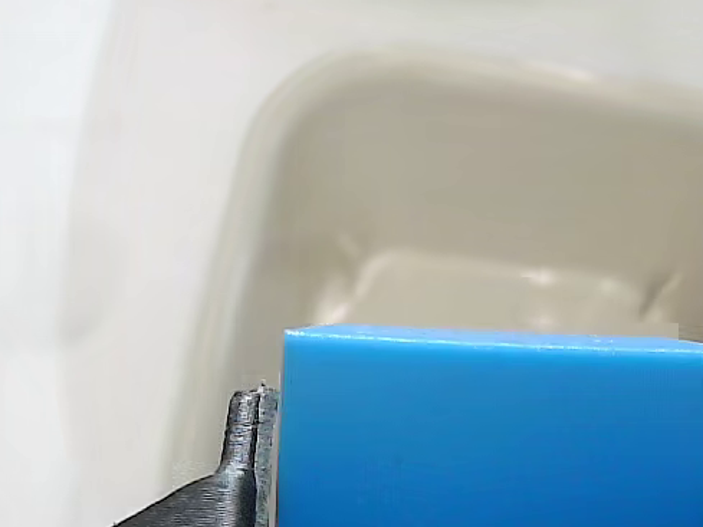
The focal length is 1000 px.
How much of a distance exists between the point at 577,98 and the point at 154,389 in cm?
18.7

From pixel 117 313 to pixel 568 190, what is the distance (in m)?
0.179

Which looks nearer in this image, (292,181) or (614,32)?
(292,181)

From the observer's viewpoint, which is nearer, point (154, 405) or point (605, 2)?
point (154, 405)

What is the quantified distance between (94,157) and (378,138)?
0.136 m

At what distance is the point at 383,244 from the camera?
1.287ft

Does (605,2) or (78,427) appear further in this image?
(605,2)

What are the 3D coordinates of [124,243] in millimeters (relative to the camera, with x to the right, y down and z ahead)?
(-92, -8, 393)

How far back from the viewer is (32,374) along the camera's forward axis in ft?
1.193

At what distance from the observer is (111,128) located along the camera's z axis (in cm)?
41.9

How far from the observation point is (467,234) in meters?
0.389

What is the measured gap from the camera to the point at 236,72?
17.20 inches

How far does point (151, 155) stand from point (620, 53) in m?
0.227

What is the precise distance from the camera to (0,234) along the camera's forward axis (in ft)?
1.284

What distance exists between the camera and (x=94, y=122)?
42.1cm

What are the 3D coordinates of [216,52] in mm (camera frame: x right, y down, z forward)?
(-62, -97, 442)

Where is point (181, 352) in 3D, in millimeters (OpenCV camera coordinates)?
(-65, 34, 372)

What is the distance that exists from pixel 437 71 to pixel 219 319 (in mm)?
110

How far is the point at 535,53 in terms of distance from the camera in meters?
0.454

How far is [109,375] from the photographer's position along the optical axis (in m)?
0.366

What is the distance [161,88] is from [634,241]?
0.705ft
